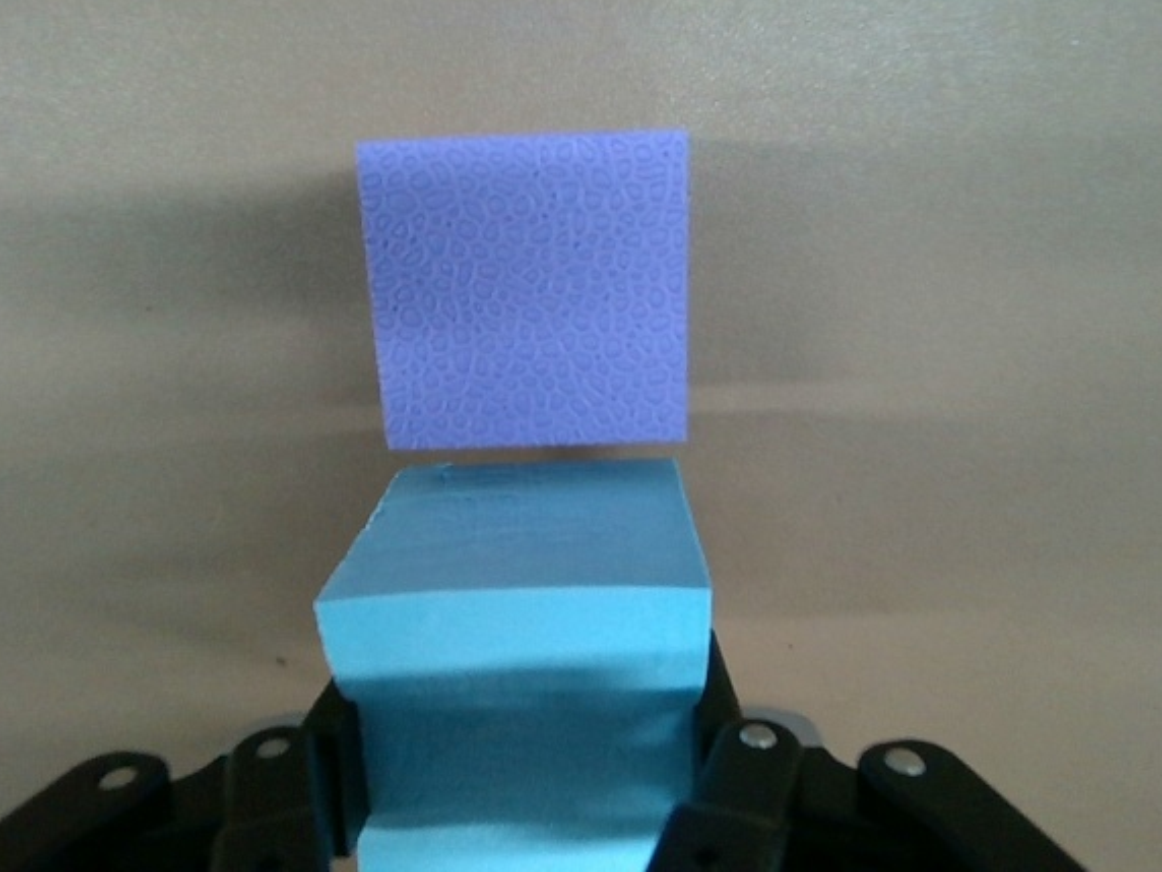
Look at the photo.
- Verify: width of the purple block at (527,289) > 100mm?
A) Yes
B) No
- B
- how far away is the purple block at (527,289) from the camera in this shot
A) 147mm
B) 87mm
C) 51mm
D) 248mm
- A
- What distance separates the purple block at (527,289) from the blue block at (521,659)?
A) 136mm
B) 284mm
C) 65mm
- C
